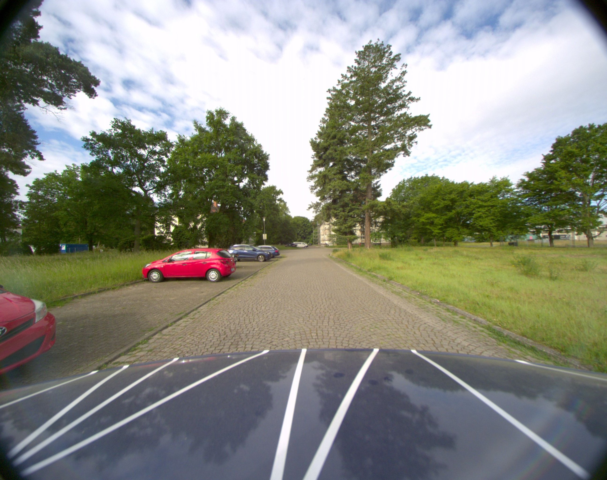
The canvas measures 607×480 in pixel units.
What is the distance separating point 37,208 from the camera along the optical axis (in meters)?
34.5

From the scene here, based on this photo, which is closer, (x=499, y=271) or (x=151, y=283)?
(x=151, y=283)

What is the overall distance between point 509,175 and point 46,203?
71285 mm

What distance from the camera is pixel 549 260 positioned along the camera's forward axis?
13.1 metres

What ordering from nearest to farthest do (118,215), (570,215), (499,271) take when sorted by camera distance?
1. (499,271)
2. (570,215)
3. (118,215)

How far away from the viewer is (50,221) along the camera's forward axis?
3609 centimetres

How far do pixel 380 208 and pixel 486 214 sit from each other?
16284 mm

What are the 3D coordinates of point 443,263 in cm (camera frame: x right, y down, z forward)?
(853, 131, 1310)

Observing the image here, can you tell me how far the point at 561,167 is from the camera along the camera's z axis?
62.9ft

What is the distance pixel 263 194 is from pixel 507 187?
37022 millimetres

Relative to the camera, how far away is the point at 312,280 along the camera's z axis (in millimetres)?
9479

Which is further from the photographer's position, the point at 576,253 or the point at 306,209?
the point at 306,209

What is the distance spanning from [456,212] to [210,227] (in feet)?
126

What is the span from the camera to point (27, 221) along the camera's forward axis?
34949mm

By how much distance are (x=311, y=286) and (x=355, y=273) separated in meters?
4.77

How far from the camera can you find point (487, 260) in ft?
46.8

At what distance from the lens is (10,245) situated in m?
33.2

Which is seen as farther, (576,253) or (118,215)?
(118,215)

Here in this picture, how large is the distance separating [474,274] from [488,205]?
87.0 ft

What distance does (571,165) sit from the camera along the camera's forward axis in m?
18.9

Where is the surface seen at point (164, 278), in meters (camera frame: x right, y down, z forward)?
(-6.01, 1.52, 9.15)

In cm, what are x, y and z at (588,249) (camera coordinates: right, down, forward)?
(2521, 60, 1894)

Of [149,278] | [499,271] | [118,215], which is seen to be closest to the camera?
[149,278]
